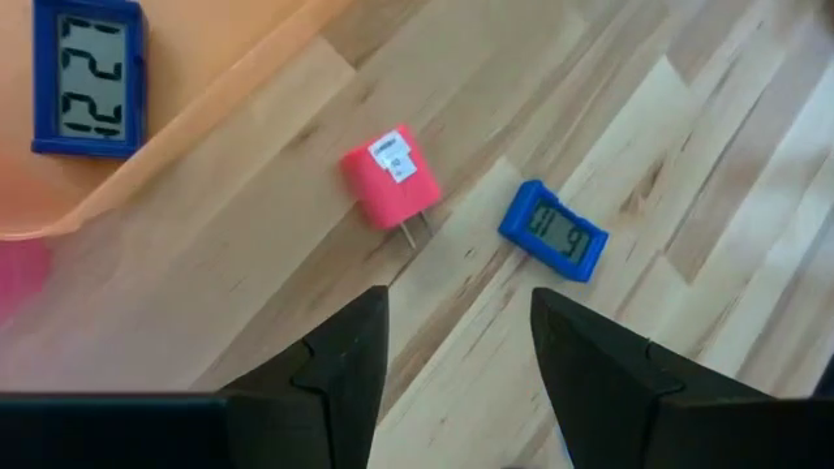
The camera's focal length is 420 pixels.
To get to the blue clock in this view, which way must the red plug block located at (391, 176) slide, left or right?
right

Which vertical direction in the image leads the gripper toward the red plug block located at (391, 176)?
up

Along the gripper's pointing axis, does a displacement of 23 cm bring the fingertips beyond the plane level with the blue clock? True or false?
true

